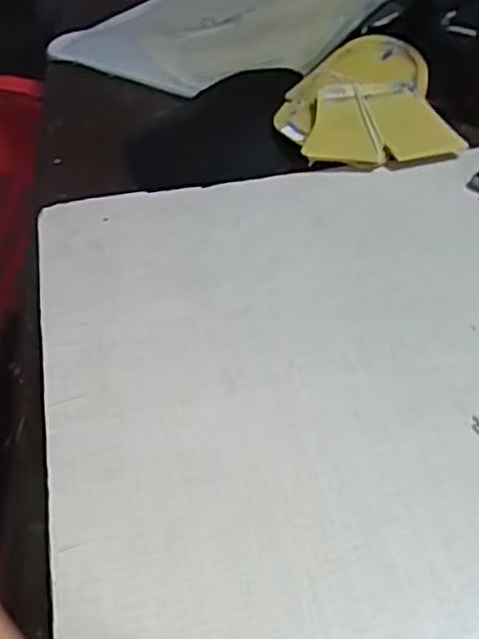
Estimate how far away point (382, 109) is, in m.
0.493
